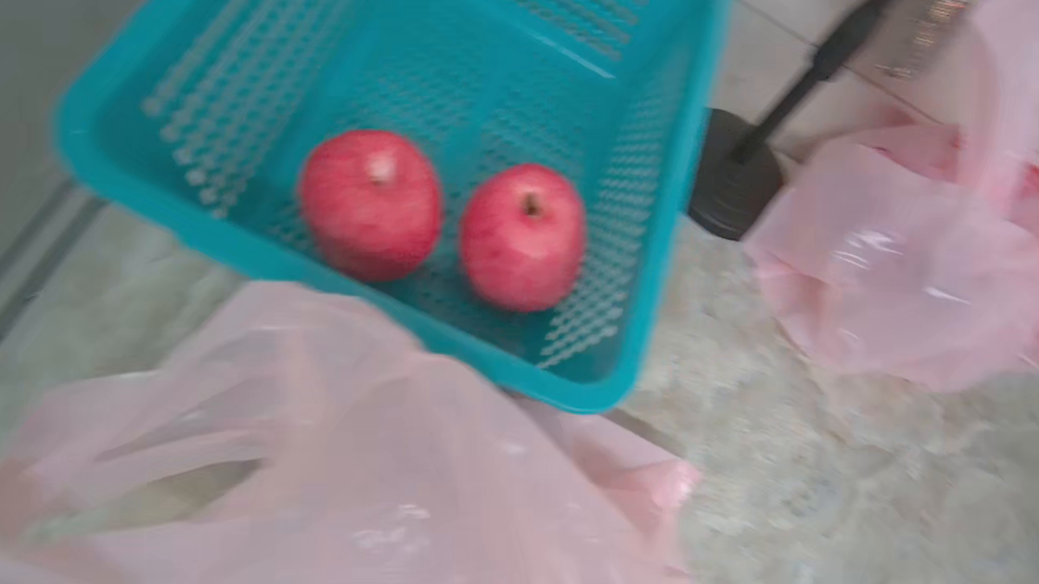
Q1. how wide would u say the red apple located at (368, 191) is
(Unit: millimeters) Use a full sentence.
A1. For the red apple located at (368, 191), the width is 70 millimeters.

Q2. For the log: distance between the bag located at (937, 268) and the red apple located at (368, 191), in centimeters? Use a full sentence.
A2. A string stretched from the bag located at (937, 268) to the red apple located at (368, 191) would measure 34.7 centimeters.

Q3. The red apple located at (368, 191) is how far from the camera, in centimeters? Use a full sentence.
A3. In camera coordinates, the red apple located at (368, 191) has a depth of 27.4 centimeters.

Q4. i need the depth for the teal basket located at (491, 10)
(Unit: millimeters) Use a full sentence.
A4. From where the picture was taken, the teal basket located at (491, 10) is about 430 millimeters away.

